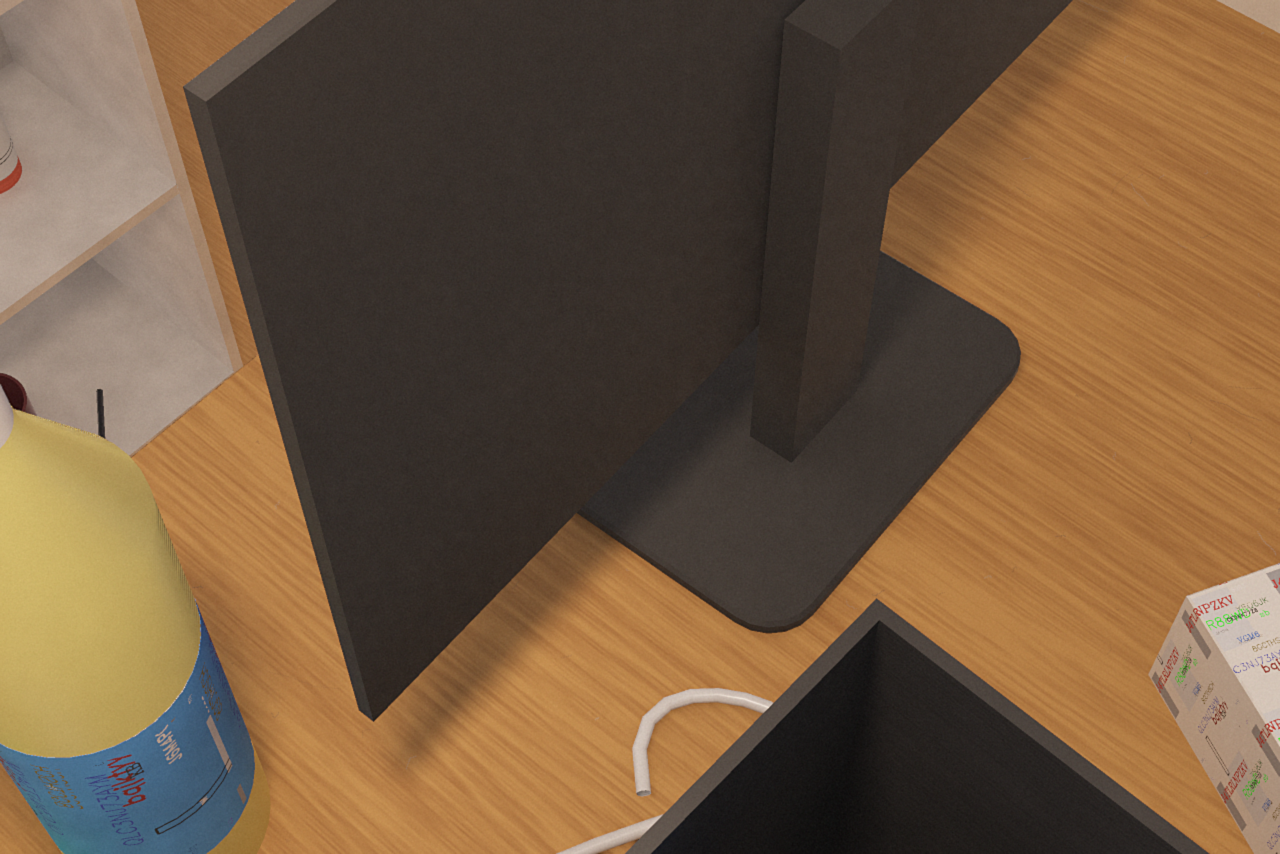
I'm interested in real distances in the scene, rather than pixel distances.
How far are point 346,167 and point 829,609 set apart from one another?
1.379ft

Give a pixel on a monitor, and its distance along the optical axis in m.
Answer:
[590,282], 0.674 m

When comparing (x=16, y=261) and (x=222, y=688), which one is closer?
(x=222, y=688)

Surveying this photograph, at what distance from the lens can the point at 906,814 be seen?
69.4cm

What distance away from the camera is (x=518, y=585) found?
2.857ft

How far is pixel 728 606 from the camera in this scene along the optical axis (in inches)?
33.61

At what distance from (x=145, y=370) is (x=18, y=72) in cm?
32.7

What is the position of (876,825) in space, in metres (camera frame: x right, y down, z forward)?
(0.091, 0.154, 0.721)

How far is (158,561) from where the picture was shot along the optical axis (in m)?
0.622

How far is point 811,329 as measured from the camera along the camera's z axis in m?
0.816

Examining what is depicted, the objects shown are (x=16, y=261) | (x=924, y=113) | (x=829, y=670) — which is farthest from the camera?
(x=16, y=261)

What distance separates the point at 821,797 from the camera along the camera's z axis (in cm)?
70.2

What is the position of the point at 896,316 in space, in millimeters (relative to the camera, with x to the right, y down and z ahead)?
(130, -56, 948)

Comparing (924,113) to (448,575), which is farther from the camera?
(924,113)

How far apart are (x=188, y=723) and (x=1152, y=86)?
0.657m

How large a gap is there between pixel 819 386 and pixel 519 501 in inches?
7.79

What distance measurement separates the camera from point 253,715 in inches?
32.81

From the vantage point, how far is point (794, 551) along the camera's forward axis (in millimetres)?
870
